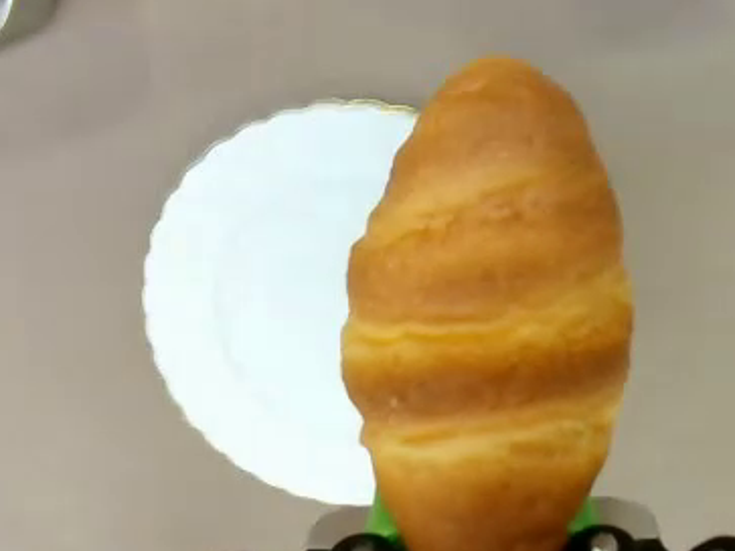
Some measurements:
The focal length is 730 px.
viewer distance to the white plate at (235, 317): 15.2 in.
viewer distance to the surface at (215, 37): 13.6 in.
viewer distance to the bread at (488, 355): 4.5 in.
